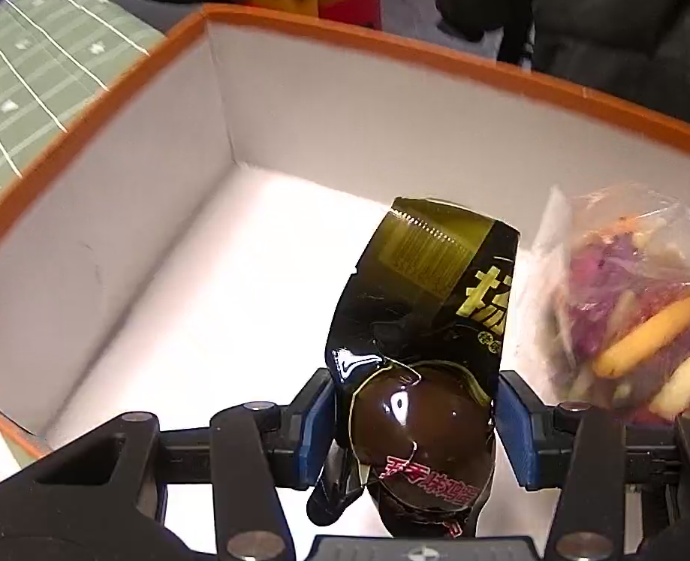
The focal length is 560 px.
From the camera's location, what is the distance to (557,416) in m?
0.106

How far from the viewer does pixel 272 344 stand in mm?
278

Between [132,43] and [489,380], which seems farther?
[132,43]

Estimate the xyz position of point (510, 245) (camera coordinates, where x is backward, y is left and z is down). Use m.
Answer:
(-0.124, -0.037, -0.008)

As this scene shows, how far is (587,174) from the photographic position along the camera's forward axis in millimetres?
239

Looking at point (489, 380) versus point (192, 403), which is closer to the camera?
point (489, 380)

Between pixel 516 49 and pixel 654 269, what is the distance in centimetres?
67.1

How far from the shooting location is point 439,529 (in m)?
0.129

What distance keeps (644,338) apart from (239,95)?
0.247 m

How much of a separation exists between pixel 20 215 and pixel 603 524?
22.1cm

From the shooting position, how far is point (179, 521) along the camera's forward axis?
8.95 inches

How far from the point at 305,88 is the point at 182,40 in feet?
0.225

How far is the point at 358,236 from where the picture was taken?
1.028ft

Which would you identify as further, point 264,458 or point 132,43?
point 132,43

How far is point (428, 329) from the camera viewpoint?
0.430ft

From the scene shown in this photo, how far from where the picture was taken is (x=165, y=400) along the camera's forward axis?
0.261 meters

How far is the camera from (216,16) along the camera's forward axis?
0.849 feet

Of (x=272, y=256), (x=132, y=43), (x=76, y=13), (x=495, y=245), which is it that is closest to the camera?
(x=495, y=245)

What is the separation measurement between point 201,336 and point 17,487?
0.213 metres

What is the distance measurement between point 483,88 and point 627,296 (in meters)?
0.130

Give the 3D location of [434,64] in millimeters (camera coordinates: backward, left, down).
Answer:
(-231, -38, -94)

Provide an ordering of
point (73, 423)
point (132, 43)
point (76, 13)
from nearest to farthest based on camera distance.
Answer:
point (73, 423) < point (132, 43) < point (76, 13)

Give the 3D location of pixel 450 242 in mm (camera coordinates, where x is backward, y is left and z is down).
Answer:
(-124, -24, -9)
